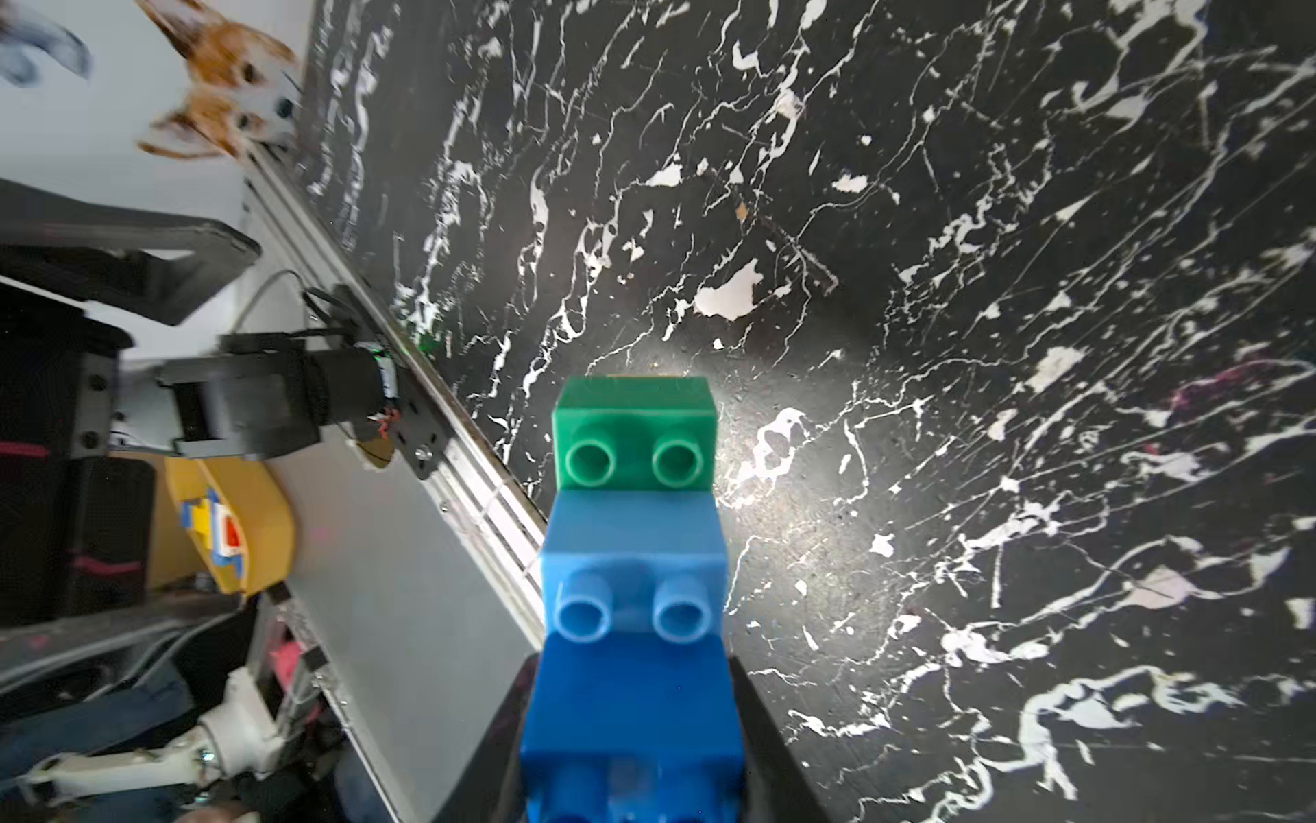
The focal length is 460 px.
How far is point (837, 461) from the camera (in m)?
0.242
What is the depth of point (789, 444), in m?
0.254
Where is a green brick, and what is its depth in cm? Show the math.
Location: (632, 426)
Edge pixels: (553, 433), (715, 433)
Size in pixels = 715 − 553 = 162 px
True size ≈ 3.2 cm
Distance = focal length × true size / size in pixels = 460 × 3.2 / 162 = 9.1 cm
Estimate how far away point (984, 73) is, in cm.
18.6
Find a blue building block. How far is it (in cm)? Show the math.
Location: (632, 558)
Edge pixels: (541, 565), (726, 567)
Size in pixels = √((726 − 541)² + (567 − 565)²) = 185 px
True size ≈ 3.1 cm
Distance = focal length × true size / size in pixels = 460 × 3.1 / 185 = 7.7 cm
